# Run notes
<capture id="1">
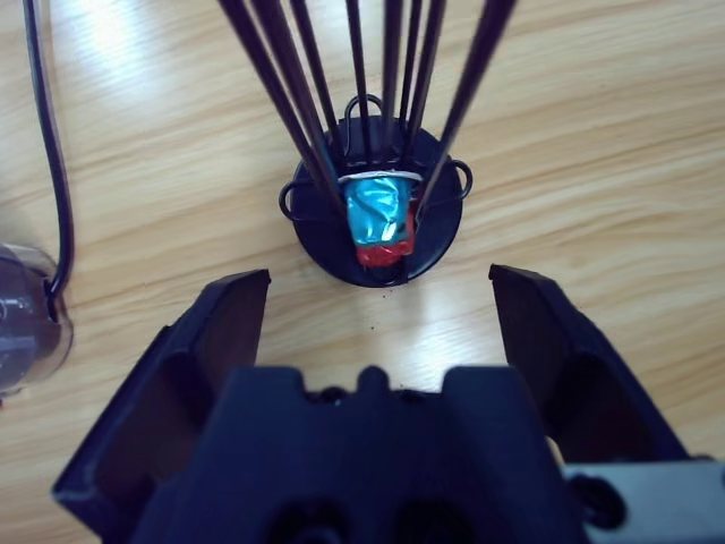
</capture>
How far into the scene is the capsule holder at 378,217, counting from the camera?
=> 12.6 cm
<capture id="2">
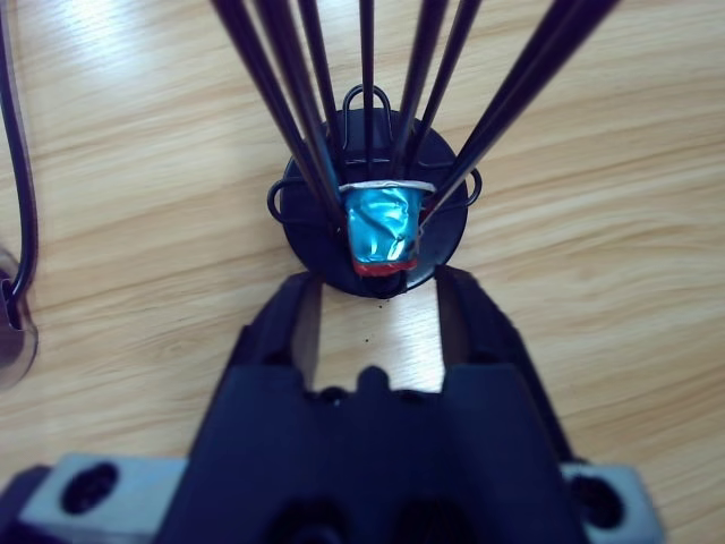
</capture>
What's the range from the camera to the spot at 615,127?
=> 21.1 cm
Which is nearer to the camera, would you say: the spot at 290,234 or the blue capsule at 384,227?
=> the blue capsule at 384,227
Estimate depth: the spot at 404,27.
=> 20.7 cm
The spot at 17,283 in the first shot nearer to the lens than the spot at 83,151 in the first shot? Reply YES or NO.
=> YES
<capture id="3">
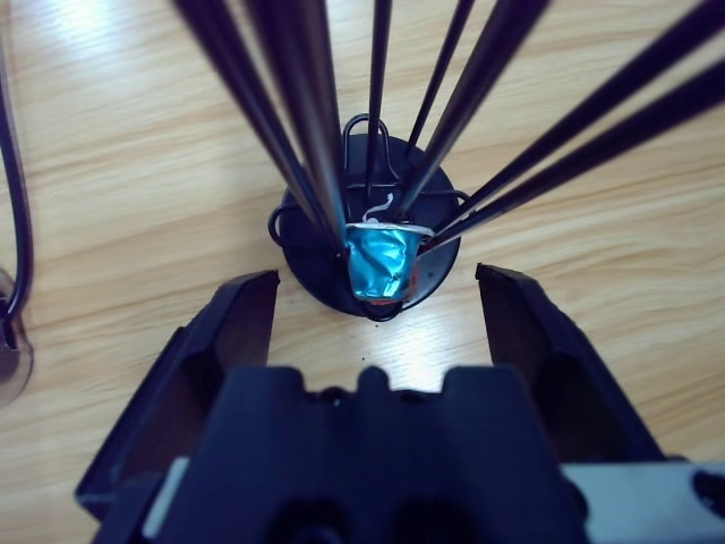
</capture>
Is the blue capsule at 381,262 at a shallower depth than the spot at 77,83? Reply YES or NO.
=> YES
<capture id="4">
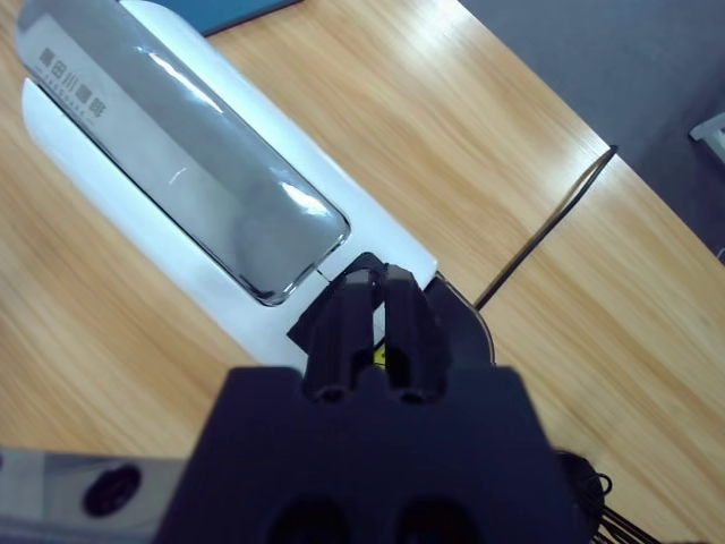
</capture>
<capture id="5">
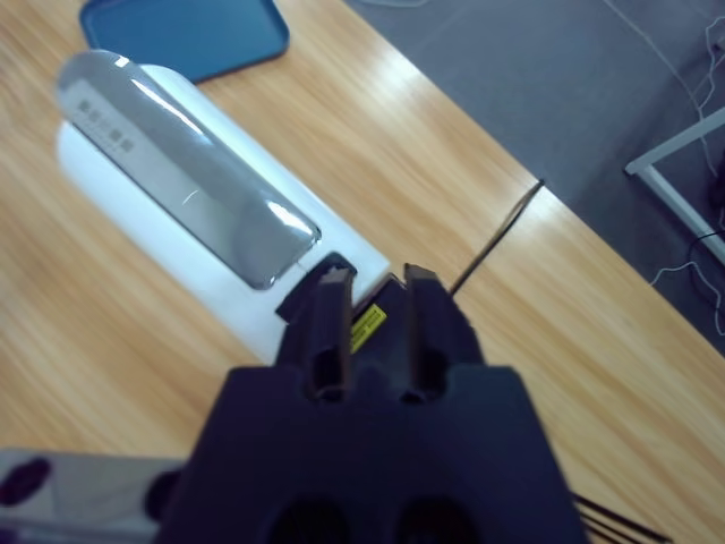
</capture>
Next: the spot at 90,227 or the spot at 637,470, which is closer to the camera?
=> the spot at 90,227
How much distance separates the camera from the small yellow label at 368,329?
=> 23.7 cm
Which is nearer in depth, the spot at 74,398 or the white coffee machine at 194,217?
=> the white coffee machine at 194,217
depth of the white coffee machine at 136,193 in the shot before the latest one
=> 13.8 cm
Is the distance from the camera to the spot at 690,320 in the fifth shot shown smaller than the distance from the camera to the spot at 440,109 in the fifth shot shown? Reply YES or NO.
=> NO
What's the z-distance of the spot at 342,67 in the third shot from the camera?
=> 21.1 cm
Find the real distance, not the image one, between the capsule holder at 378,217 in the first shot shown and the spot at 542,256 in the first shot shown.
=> 14.7 cm
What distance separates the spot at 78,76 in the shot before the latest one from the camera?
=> 13.2 cm
